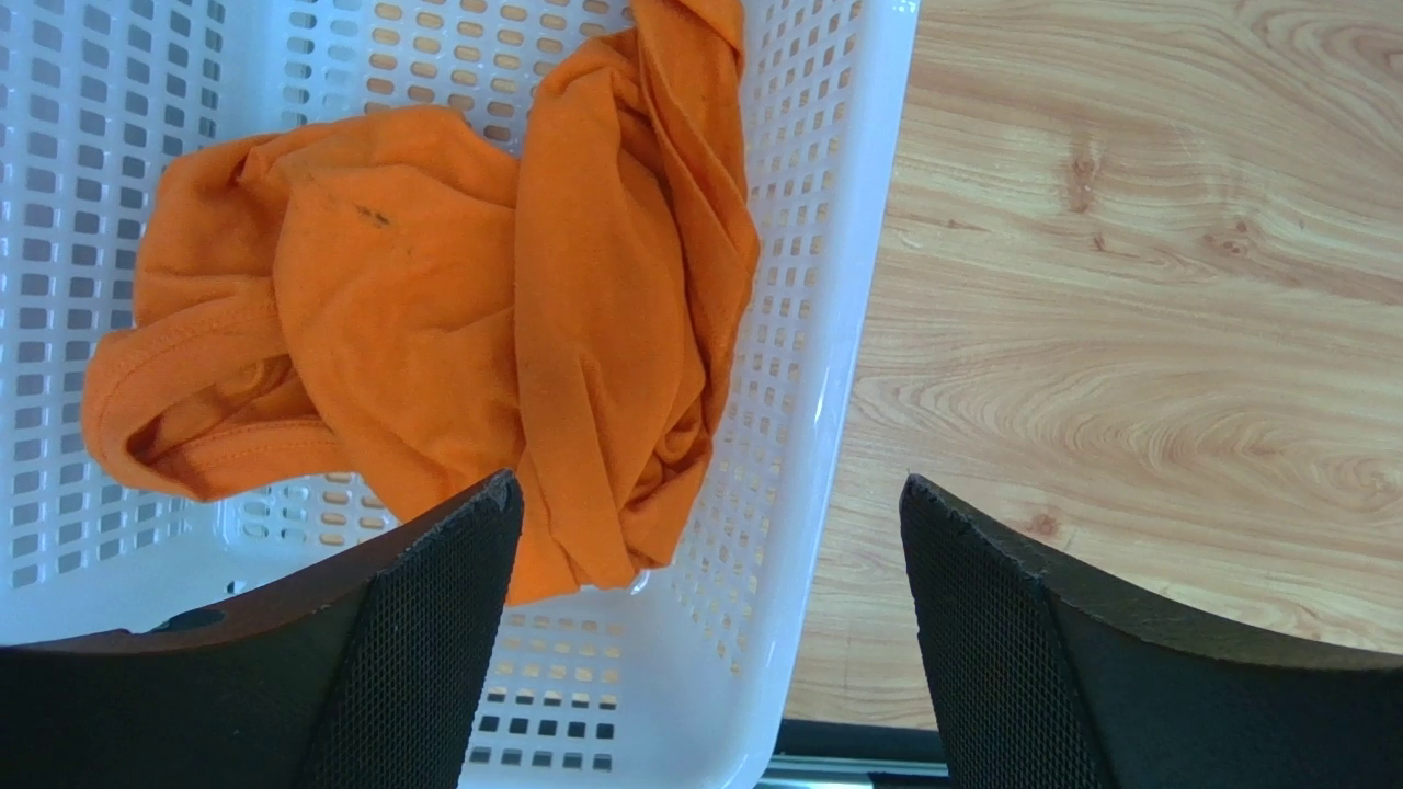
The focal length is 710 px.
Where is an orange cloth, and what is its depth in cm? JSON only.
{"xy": [435, 310], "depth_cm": 24.4}
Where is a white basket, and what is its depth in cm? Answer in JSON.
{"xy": [636, 688], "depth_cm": 27.7}
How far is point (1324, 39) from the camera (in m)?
0.343
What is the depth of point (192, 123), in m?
0.258
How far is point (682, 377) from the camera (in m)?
0.254
